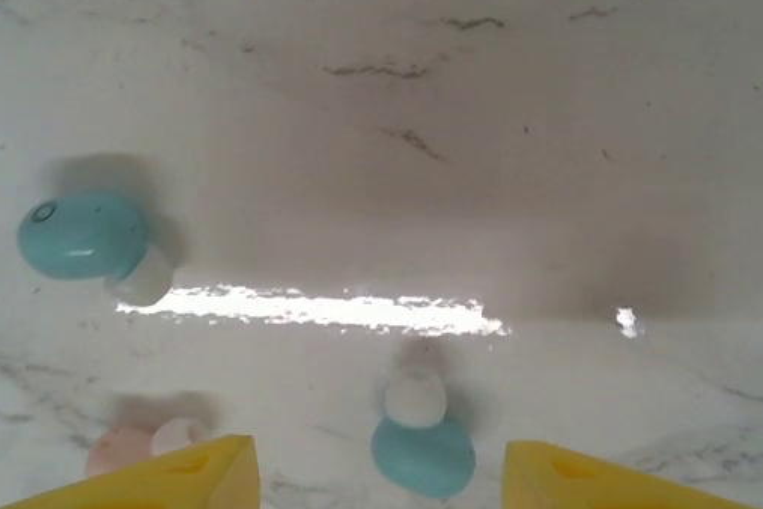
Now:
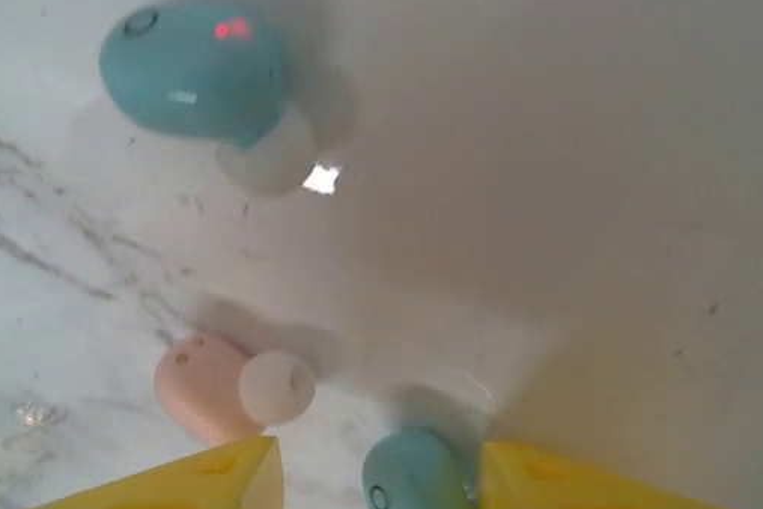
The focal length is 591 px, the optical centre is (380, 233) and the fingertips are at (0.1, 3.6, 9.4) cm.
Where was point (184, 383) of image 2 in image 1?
[110, 463]
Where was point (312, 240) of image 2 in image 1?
[183, 330]
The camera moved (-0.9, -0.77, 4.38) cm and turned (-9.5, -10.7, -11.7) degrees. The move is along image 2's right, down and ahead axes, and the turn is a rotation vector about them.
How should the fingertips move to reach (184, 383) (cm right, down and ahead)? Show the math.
In image 1: (110, 463)
Lens distortion: small
With the camera's turn undone = (110, 463) rotated by (9.5, 10.7, 11.7) degrees = (215, 303)
Shift in y = 303 - 383 = -80 px
Pixels from centre = 303 - 233 = 70 px
Depth = (focal length × move down - pixels from centre × move ahead) / shift = (591 × (-0.77) - 70 × 4.38) / (-80) = (-455.07 - 306.6) / (-80) = -761.67 / (-80) = 9.5 cm
Right of the camera = (x - centre x) × depth / focal length = (184 - 380) × 9.5 / 591 = -3.2 cm
Down from the camera = (y - centre y) × depth / focal length = (383 - 233) × 9.5 / 591 = 2.4 cm
Offset = (right, down, depth) - fingertips = (-3.2, 2.4, 9.5) - (0.1, 3.6, 9.4) = (-3.3, -1.2, 0.1) cm
Between the fingers? maybe
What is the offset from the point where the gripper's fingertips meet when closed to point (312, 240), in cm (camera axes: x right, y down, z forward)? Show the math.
In image 1: (183, 330)
Lens distortion: small
With the camera's turn undone = (183, 330) rotated by (9.5, 10.7, 11.7) degrees = (295, 201)
Shift in y = 201 - 240 = -39 px
Pixels from centre = 201 - 233 = -32 px
Depth = (focal length × move down - pixels from centre × move ahead) / shift = (591 × (-0.77) - (-32) × 4.38) / (-39) = (-455.07 - (-140.16)) / (-39) = -314.91 / (-39) = 8.1 cm
Right of the camera = (x - centre x) × depth / focal length = (312 - 380) × 8.1 / 591 = -0.9 cm
Down from the camera = (y - centre y) × depth / focal length = (240 - 233) × 8.1 / 591 = 0.1 cm
Offset = (right, down, depth) - fingertips = (-0.9, 0.1, 8.1) - (0.1, 3.6, 9.4) = (-1.0, -3.5, -1.3) cm
Between the fingers? no
